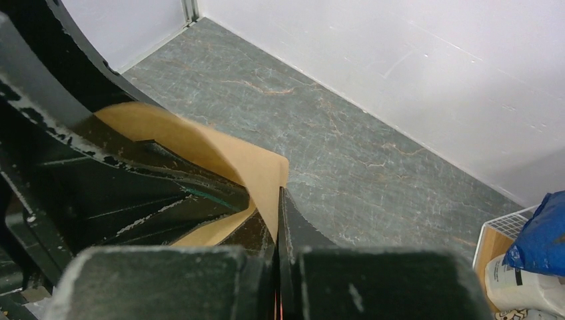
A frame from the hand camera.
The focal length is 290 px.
Query: Does the ray from the fingers go within 30 mm of the paper at (196, 136)? Yes or no?
Result: no
Query: Guess how far the paper at (196, 136) is from the lens. Give it in mm. Answer in a sentence.
Result: From the viewpoint of this photo, the paper at (196, 136) is 121 mm away.
